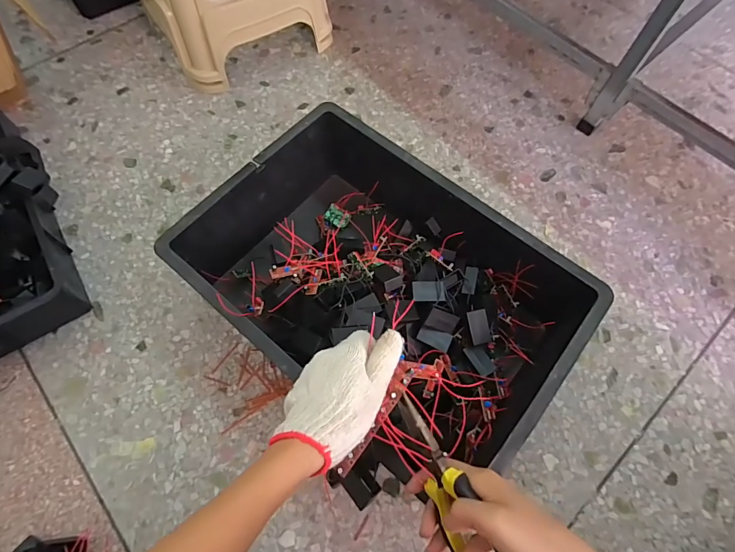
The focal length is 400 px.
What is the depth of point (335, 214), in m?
0.722
